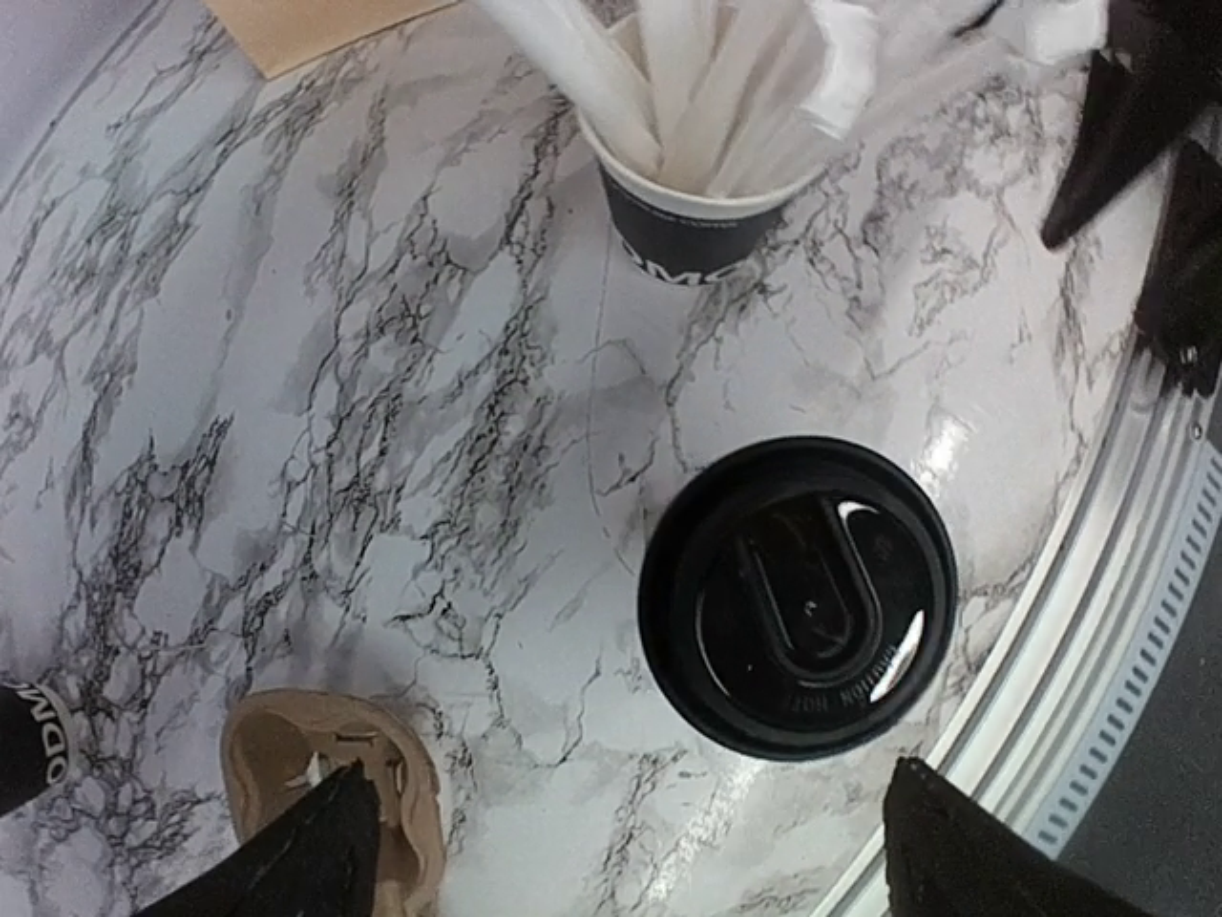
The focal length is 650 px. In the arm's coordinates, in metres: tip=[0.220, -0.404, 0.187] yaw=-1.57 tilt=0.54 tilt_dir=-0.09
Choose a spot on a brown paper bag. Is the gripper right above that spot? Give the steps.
Brown paper bag: at (281, 33)
Spot straight below the gripper: (608, 640)
Gap right in the picture ≈ -0.184 m
Gap up in the picture ≈ 0.322 m
Picture right, in the arm's axes = (cos(yaw), sin(yaw)) = (cos(-1.57), sin(-1.57)) = (0.001, -1.000)
Picture up, in the arm's axes = (-sin(yaw), cos(yaw)) = (1.000, 0.001)
Move = gap right * picture right + gap up * picture up = -0.184 * (0.001, -1.000) + 0.322 * (1.000, 0.001) = (0.322, 0.184) m
New position = tip + move = (0.220, -0.404) + (0.322, 0.184) = (0.542, -0.220) m
Distance to move = sqrt(0.322^2 + 0.184^2) = 0.371 m
Lined up (within 0.02 m)? 0.371 >= 0.02, so no
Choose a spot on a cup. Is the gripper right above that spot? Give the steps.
Cup: at (690, 239)
Spot straight below the gripper: (608, 640)
Gap right in the picture ≈ 0.029 m
Gap up in the picture ≈ 0.148 m
Picture right, in the arm's axes = (cos(yaw), sin(yaw)) = (cos(-1.57), sin(-1.57)) = (0.001, -1.000)
Picture up, in the arm's axes = (-sin(yaw), cos(yaw)) = (1.000, 0.001)
Move = gap right * picture right + gap up * picture up = 0.029 * (0.001, -1.000) + 0.148 * (1.000, 0.001) = (0.148, -0.029) m
New position = tip + move = (0.220, -0.404) + (0.148, -0.029) = (0.368, -0.433) m
Distance to move = sqrt(0.148^2 + (-0.029)^2) = 0.151 m
Lined up (within 0.02 m)? 0.151 >= 0.02, so no
